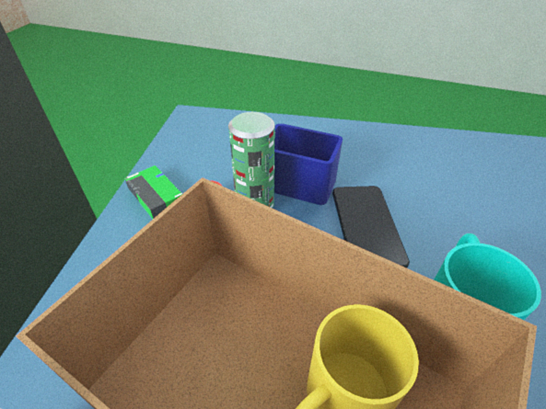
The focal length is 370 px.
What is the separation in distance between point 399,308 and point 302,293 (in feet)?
0.35

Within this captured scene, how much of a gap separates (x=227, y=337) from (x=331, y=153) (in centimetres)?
29.0

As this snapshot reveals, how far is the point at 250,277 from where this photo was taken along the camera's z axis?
0.42 metres

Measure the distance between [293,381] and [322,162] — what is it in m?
0.26

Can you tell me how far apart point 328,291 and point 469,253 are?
142mm

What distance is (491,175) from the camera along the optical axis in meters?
0.56

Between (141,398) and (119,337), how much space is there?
5.8 centimetres

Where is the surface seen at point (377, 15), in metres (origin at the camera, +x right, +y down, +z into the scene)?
(0.726, -1.314, 2.559)

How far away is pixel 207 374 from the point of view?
0.34 metres

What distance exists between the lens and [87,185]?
1.87 m

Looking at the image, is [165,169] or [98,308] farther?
[165,169]

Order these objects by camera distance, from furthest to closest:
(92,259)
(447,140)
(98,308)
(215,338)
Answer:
(447,140), (92,259), (215,338), (98,308)

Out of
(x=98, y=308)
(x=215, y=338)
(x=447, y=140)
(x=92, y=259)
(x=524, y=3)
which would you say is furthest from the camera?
(x=524, y=3)

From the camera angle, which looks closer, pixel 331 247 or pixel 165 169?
pixel 331 247

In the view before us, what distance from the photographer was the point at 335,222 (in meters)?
0.49

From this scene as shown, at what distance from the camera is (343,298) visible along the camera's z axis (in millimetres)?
355

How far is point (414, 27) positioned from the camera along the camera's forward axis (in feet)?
8.31

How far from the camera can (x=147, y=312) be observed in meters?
0.37

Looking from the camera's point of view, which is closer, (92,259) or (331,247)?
(331,247)

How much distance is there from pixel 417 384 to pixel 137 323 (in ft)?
0.90

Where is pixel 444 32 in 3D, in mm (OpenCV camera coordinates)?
(1154, -1161, 2499)

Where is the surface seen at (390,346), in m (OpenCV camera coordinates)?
(0.098, 0.118, 0.305)

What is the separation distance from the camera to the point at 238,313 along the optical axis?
389mm
